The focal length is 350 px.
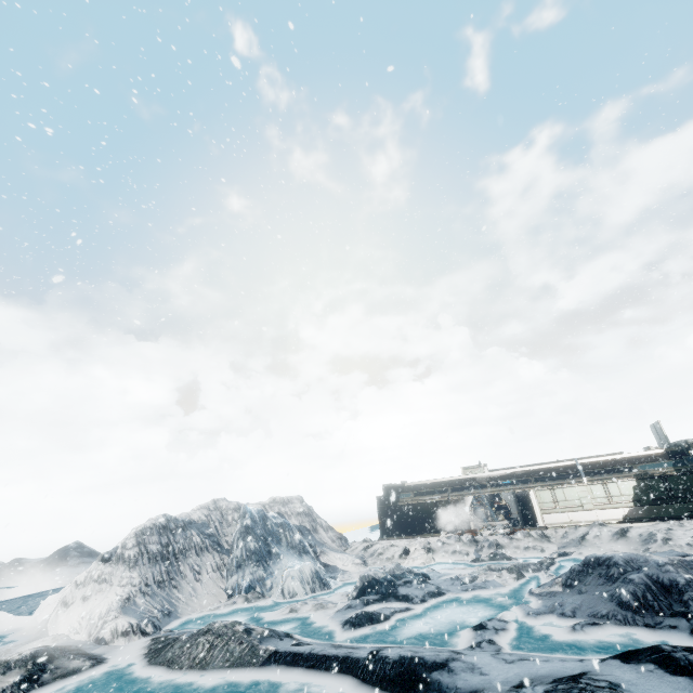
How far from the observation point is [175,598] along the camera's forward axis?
775 inches

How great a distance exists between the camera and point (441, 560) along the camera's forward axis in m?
24.9

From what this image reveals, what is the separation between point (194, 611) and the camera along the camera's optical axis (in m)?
19.0

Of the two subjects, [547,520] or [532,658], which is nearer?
[532,658]

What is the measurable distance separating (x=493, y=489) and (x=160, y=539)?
85.3 feet

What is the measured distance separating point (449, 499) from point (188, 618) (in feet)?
72.6

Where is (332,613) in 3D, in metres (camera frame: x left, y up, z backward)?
(0.62, -12.25, -15.90)

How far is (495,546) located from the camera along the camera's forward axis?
2441 centimetres

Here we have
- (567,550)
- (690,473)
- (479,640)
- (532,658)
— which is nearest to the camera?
(532,658)

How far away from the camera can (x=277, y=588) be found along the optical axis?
20.7m

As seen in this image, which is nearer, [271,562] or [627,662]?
[627,662]

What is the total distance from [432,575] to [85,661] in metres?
16.8

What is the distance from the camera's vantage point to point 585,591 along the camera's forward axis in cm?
1338

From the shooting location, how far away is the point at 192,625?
17.5 metres

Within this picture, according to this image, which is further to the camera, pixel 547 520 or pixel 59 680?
pixel 547 520

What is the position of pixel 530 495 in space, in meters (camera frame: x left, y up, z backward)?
(-15.10, -12.25, -28.50)

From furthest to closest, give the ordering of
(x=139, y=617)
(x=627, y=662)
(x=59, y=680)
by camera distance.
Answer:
1. (x=139, y=617)
2. (x=59, y=680)
3. (x=627, y=662)

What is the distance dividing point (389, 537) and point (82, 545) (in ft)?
134

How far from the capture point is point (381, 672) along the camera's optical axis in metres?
9.65

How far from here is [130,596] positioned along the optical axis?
59.3 ft

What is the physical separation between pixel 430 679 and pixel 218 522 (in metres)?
22.9

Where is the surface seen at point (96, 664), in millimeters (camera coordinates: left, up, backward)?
(9471, -12060, -13148)

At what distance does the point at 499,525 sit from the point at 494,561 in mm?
7673
